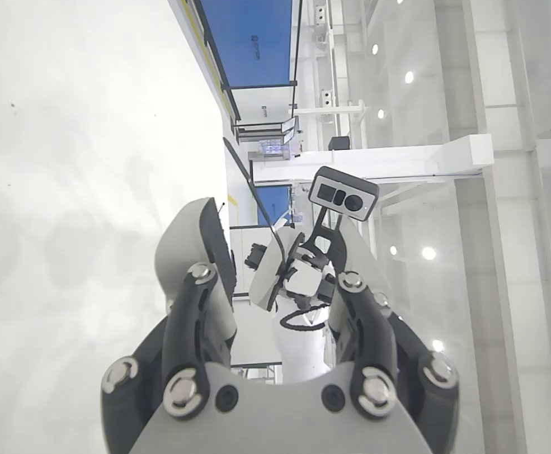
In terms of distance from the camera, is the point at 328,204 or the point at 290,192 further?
the point at 290,192

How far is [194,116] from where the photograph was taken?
506mm

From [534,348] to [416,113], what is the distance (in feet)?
11.02

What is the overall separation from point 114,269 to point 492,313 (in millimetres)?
4095

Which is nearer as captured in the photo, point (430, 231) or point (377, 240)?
point (430, 231)

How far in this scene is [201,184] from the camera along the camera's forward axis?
54.4cm

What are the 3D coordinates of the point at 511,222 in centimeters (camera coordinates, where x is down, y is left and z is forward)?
(-5.1, -257.8, 268.4)

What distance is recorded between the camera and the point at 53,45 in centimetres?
18.2

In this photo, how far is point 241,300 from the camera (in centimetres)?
118.7

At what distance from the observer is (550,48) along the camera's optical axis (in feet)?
7.73

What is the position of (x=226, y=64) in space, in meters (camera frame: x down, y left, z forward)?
(-1.747, 0.526, 2.649)

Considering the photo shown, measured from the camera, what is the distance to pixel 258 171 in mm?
3568

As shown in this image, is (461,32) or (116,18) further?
(461,32)

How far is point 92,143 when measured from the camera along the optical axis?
8.74 inches

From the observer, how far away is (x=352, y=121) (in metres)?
5.02

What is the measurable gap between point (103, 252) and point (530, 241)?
12.425 feet

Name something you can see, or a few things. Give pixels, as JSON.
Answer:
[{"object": "zip tie", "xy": [248, 179]}]

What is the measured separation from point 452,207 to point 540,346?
1.79m
